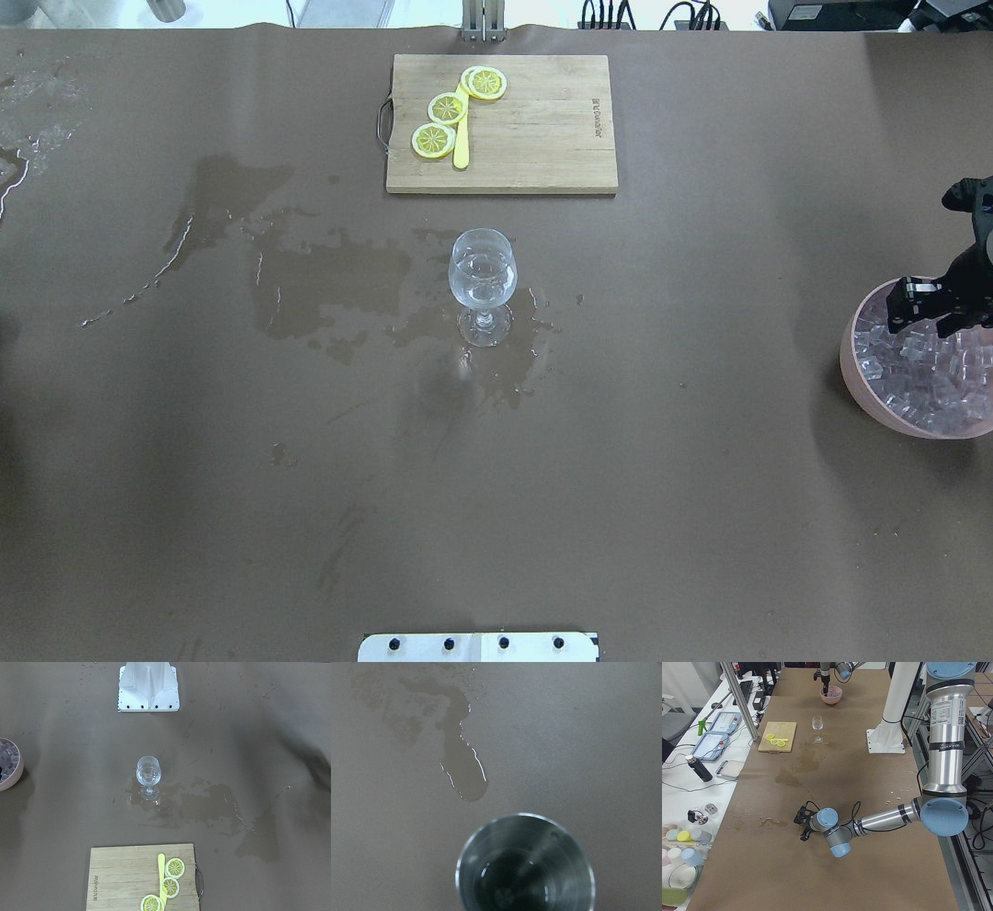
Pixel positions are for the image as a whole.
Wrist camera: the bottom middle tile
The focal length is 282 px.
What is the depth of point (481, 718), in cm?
27.7
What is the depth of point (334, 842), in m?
0.215
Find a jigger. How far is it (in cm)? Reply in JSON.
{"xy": [526, 882], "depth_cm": 12.7}
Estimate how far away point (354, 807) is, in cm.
22.9
